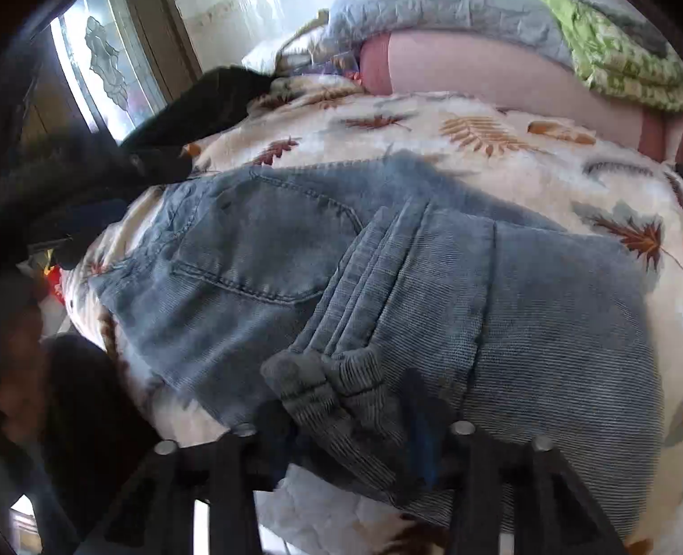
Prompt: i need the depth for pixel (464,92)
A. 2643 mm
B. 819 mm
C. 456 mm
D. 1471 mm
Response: C

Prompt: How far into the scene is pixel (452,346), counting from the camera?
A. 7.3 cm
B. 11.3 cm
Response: B

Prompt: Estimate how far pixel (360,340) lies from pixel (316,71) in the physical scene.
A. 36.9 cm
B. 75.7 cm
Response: B

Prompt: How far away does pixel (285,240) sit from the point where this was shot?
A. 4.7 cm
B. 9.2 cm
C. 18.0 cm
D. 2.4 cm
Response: C

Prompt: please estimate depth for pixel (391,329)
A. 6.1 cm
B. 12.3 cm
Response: B

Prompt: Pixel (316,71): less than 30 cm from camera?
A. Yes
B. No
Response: B

